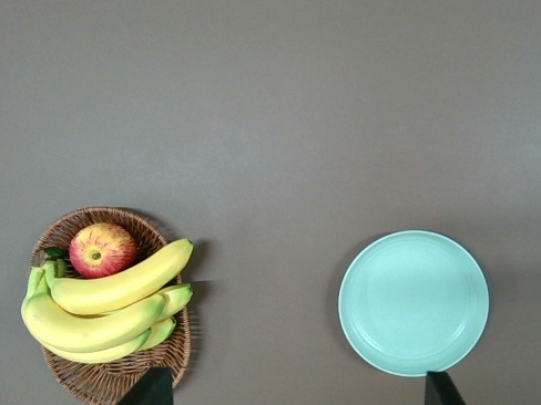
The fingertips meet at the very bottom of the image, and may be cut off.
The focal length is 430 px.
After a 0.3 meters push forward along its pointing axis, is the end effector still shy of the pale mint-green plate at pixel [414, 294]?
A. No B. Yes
B
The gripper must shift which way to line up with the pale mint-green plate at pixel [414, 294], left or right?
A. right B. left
A
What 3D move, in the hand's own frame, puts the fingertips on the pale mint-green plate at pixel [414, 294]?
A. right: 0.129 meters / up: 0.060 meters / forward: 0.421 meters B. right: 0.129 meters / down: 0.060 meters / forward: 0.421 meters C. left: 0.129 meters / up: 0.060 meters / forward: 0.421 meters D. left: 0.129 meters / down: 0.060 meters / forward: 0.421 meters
B
